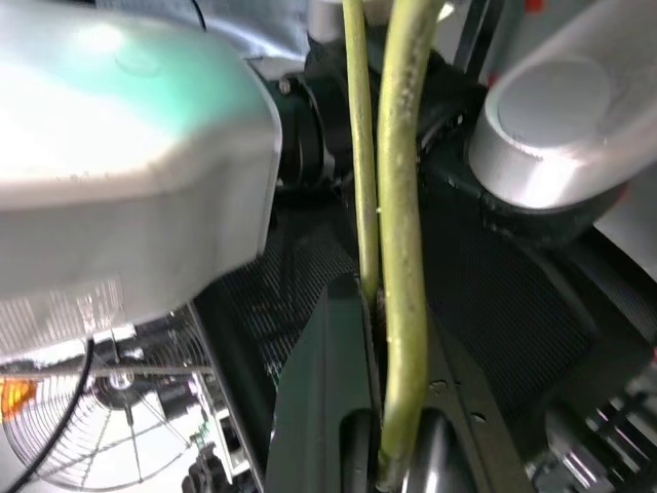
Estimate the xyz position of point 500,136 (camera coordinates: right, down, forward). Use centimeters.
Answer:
(9.8, -6.1, 22.4)

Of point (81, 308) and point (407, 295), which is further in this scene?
point (81, 308)

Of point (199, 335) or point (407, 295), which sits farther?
point (199, 335)

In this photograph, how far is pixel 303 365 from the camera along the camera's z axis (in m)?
0.070

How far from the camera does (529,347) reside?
0.350 meters

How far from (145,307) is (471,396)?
163 millimetres

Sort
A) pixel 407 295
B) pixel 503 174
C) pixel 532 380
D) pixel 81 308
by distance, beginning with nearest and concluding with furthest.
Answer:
pixel 407 295
pixel 81 308
pixel 503 174
pixel 532 380

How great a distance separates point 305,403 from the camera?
6.3cm

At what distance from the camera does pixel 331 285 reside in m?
0.081

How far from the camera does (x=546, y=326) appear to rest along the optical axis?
1.180ft

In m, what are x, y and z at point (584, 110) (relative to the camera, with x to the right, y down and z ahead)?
(0.132, -0.069, 0.203)

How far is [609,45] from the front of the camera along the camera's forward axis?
0.679 feet

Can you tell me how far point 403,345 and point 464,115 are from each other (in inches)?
9.24

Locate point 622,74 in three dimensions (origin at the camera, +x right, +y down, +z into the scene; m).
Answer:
(0.150, -0.086, 0.201)

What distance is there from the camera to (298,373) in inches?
2.69

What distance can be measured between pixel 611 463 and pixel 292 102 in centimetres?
34.2

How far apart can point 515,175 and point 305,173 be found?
121 mm

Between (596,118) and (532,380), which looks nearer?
(596,118)

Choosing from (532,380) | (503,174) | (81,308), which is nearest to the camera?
(81,308)

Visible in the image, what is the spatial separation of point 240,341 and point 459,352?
0.197 meters

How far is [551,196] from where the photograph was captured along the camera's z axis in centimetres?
22.0

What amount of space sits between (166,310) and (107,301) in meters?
0.032

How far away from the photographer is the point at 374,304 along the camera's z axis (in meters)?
0.081
